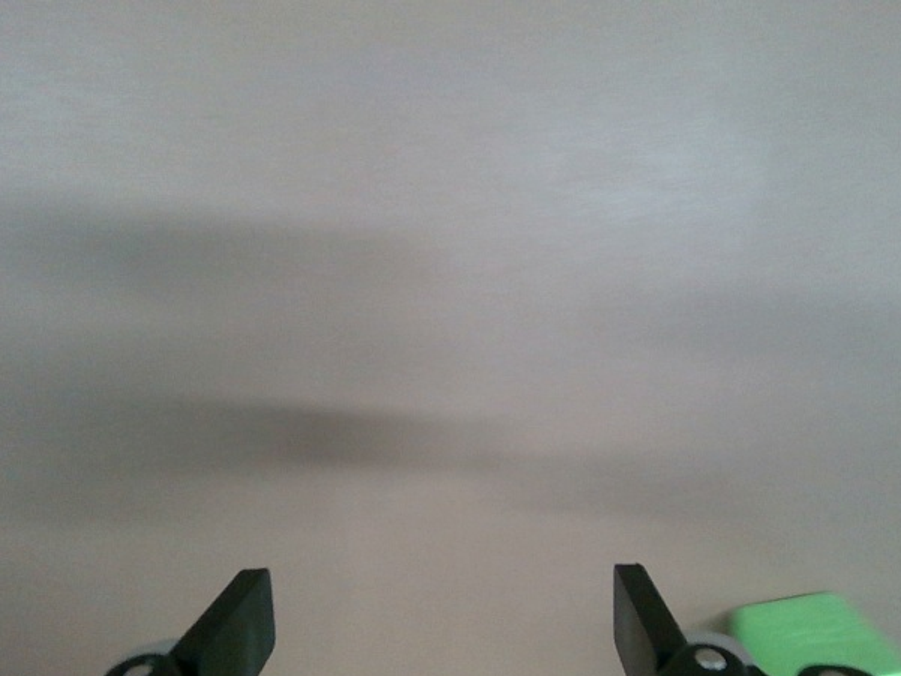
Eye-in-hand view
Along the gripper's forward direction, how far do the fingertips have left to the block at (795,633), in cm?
Roughly 13.7 cm.
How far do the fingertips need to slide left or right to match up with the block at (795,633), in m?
I'd say 0.182 m to the right.
